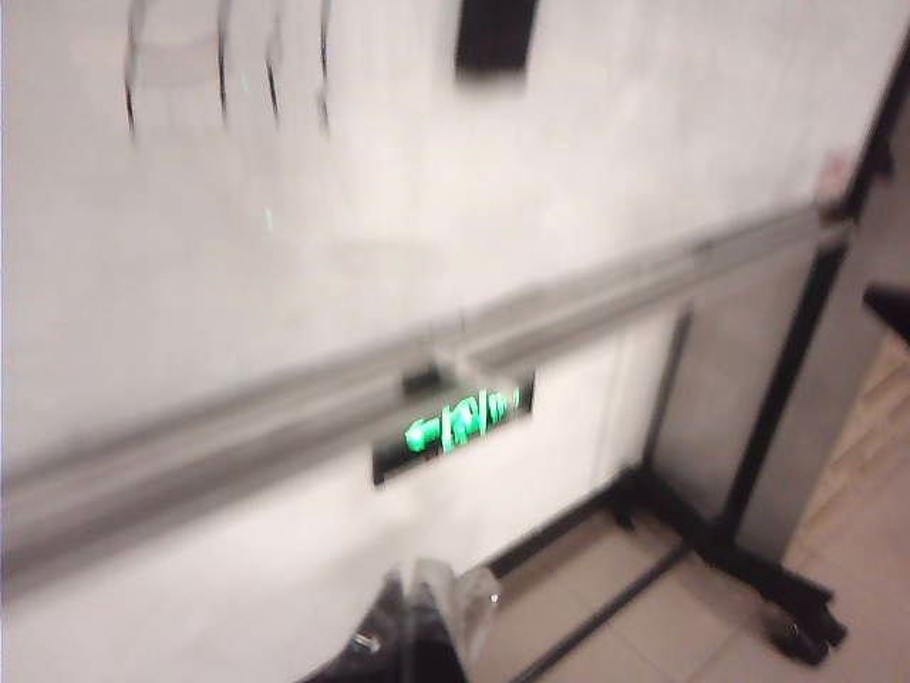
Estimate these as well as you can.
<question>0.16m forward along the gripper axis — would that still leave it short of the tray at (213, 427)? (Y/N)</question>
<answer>Y.</answer>
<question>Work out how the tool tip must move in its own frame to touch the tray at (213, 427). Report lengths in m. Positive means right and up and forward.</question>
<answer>[-0.178, -0.203, 0.317]</answer>
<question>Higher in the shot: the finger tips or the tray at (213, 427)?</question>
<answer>The tray at (213, 427).</answer>
